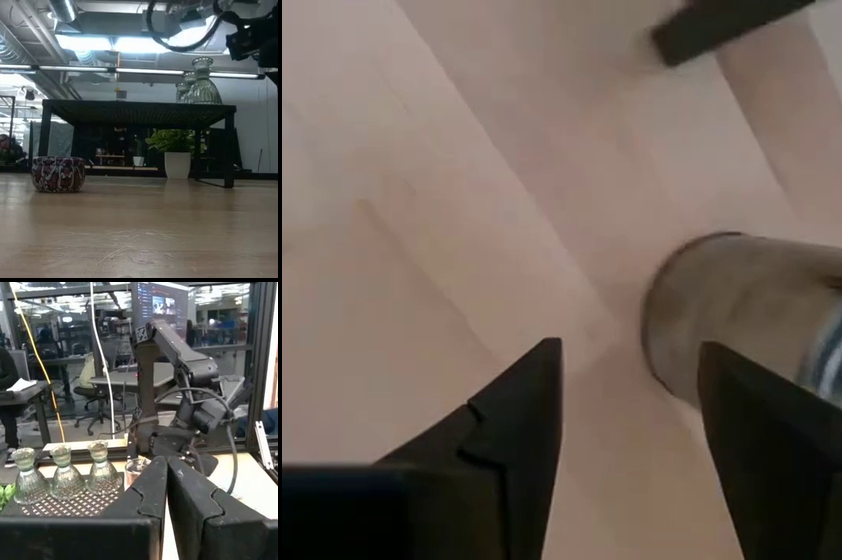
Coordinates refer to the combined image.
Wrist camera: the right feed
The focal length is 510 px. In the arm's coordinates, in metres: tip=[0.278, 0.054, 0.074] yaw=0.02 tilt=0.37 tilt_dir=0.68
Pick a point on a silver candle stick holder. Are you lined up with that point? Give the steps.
Silver candle stick holder: at (802, 350)
Spot straight below the gripper: (550, 298)
Gap right in the picture ≈ 0.050 m
Gap up in the picture ≈ -0.003 m
Picture right, in the arm's axes = (cos(yaw), sin(yaw)) = (cos(0.02), sin(0.02)) = (1.000, 0.020)
Picture up, in the arm's axes = (-sin(yaw), cos(yaw)) = (-0.020, 1.000)
Move = gap right × picture right + gap up × picture up = 0.050 × (1.000, 0.020) + (-0.003) × (-0.020, 1.000) = (0.050, -0.002) m
Goal = tip + move = (0.278, 0.054) + (0.050, -0.002) = (0.328, 0.052) m
Length of the move = √(0.050² + (-0.002)²) = 0.050 m
Lined up (within 0.02 m)? 0.050 ≥ 0.02, so no
